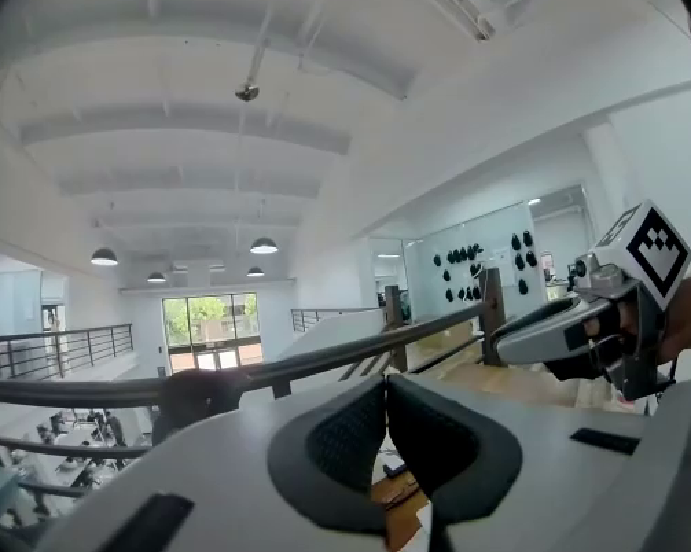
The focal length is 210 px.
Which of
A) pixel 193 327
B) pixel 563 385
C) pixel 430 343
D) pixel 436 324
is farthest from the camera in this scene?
pixel 193 327

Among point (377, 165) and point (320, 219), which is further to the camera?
point (320, 219)

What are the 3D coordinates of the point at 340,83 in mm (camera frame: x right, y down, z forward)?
(-159, -2312, 1975)

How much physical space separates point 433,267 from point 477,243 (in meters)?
1.109

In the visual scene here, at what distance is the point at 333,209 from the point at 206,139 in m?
2.417

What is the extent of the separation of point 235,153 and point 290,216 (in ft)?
8.252

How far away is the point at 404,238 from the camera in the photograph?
431.3cm

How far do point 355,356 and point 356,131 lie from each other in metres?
3.385

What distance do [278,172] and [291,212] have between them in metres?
1.541

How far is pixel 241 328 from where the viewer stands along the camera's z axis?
19.297ft

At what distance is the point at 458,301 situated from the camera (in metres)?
3.653

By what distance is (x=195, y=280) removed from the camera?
5.359m

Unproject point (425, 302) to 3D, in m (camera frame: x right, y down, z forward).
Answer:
(1.723, 0.594, 4.266)

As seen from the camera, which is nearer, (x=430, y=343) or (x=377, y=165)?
(x=377, y=165)

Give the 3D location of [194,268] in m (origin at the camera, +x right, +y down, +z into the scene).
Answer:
(-4.252, -0.202, 5.350)

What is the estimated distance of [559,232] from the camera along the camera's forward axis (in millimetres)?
3852

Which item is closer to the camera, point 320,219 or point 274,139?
point 274,139

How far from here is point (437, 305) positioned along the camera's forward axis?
4.075 m

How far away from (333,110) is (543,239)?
20.679 ft

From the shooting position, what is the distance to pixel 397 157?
2.262m

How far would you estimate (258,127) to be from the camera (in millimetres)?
2590

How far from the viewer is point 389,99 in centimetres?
203.9

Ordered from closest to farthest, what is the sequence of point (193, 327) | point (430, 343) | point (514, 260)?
point (514, 260) → point (430, 343) → point (193, 327)
